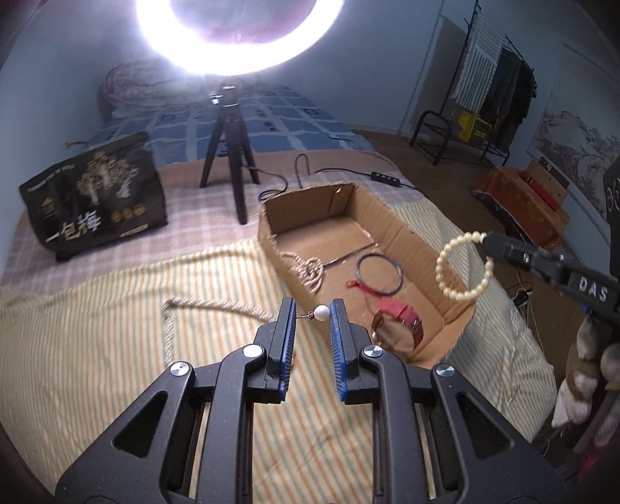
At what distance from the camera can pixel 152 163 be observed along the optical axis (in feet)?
0.82

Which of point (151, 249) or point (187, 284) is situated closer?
point (187, 284)

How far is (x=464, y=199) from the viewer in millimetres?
1346

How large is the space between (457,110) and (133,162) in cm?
243.1

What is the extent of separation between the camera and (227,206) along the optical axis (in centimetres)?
37.1

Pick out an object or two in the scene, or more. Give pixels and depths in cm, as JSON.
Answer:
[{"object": "pearl earring", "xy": [321, 312], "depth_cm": 12.5}, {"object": "cardboard box", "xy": [411, 237], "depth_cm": 30.7}]

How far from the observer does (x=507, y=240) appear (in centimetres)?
12.6

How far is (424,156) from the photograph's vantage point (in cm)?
171.0

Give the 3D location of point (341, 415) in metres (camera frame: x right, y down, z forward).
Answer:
(0.030, 0.167, 0.191)

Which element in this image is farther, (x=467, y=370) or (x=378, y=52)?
(x=378, y=52)

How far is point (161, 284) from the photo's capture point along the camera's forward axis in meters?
0.25

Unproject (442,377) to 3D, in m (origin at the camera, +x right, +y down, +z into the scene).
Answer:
(0.043, 0.043, 0.061)

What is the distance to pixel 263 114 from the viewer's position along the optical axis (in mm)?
778

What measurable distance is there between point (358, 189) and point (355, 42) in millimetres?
1625

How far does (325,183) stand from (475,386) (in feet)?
1.43

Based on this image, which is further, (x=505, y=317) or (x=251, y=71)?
(x=505, y=317)

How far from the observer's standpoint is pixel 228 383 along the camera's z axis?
6.0cm

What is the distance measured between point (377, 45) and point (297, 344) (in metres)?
1.97
